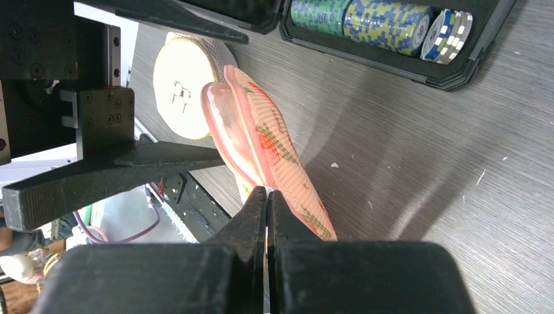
In terms of distance to the camera, which is greater: the point at <468, 272> or the point at <93, 125>? Answer: point at <468, 272>
In terms of distance to the camera, which is greater: the point at <102, 135> or the point at <534, 107>? Answer: point at <534, 107>
In terms of distance to the camera, which is greater: the point at <419, 149> or the point at <525, 33>? Answer: point at <419, 149>
how far away is the point at <499, 39> from the camera in this shot
[mm] Just the number. Answer: 247
Find the distance between the point at <468, 272> and the point at <499, 39>. [mm] Just the number. Answer: 220
how far the point at <525, 33> from the point at <93, 125>
[mm] Just the number. Answer: 339
